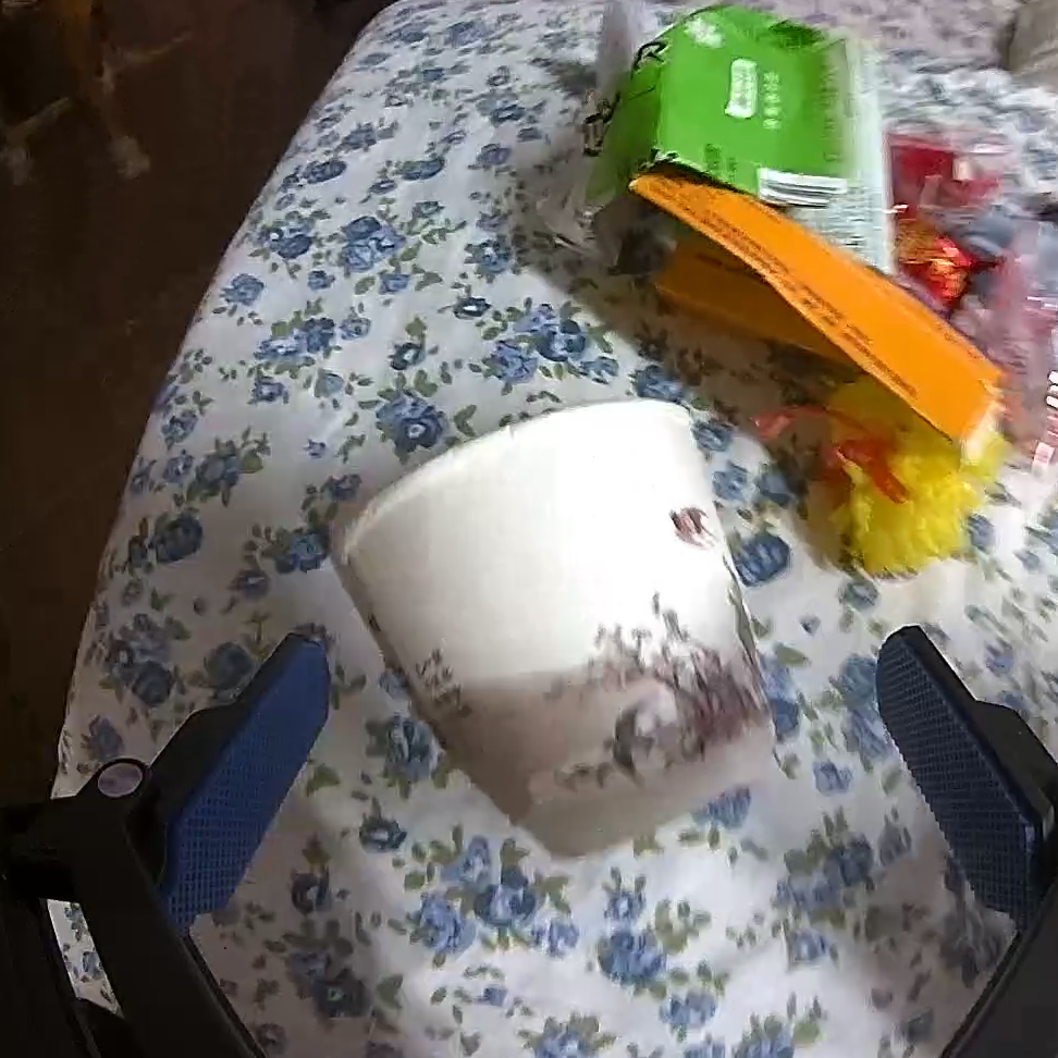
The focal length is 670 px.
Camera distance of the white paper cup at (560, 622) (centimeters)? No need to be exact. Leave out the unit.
12

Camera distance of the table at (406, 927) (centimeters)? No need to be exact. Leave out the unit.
13

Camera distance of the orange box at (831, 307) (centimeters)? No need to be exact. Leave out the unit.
15

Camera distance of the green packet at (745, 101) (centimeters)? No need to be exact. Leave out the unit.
17

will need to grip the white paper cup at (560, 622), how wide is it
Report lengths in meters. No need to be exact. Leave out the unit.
0.08

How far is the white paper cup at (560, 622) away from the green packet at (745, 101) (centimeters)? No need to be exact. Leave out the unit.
14

